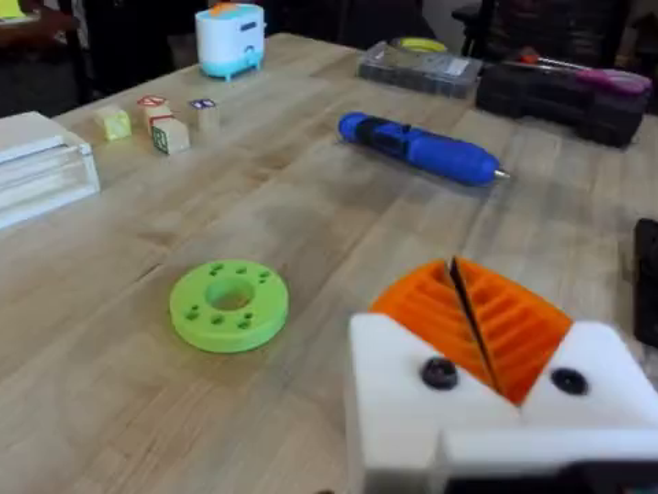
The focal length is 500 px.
**Question:** Is the spot at (x=654, y=330) less than 19 centimeters from the camera? (yes/no)
**Answer:** no

**Question:** what depth is the spot at (x=58, y=437) at
Report lengths in cm.
**Answer:** 29.9 centimeters

**Question:** Tell me how far into the scene the spot at (x=261, y=115) sits, measured from the camera. Report lengths in cm.
**Answer:** 70.4 centimeters

**Question:** How much distance lies between the spot at (x=7, y=32) and the spot at (x=261, y=115), point to point, in cm?
**Answer:** 98.7 centimeters

**Question:** How far away does the spot at (x=7, y=32) sit from the point where this was shot, in cm?
**Answer:** 127.4 centimeters

**Question:** Quick one: the spot at (x=544, y=140) or the spot at (x=317, y=438), which is farther out from the camera?
**Answer:** the spot at (x=544, y=140)

**Question:** the camera and the spot at (x=66, y=55) less than 400 centimeters apart? (yes/no)
**Answer:** yes

